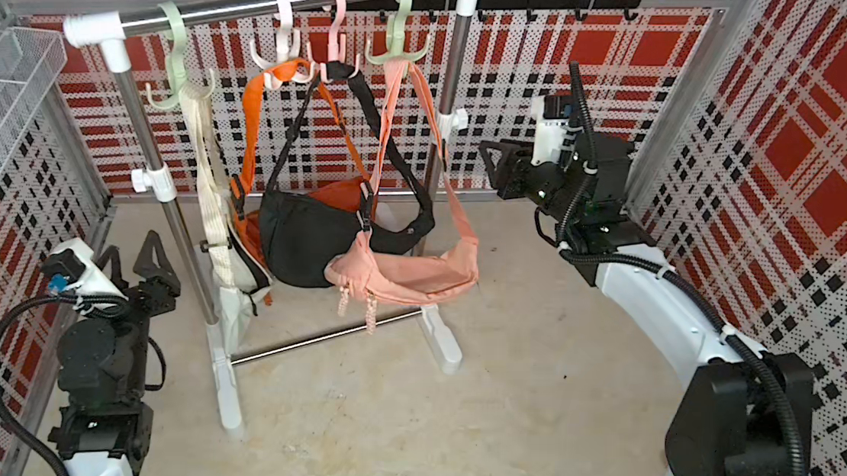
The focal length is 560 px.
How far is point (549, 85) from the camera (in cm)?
107.6
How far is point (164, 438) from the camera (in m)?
0.908
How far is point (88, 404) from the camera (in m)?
0.582
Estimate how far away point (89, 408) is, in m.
0.594
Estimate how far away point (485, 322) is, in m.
1.042
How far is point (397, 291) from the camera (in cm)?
81.0
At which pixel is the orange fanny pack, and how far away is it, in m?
(249, 219), 0.834 m
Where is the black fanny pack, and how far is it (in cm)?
(301, 238), 83.4 cm
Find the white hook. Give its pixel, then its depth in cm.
(288, 43), 64.6 cm
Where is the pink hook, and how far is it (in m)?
(337, 51), 0.650 m
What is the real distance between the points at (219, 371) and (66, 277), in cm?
38.7
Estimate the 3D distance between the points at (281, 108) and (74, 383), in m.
0.725
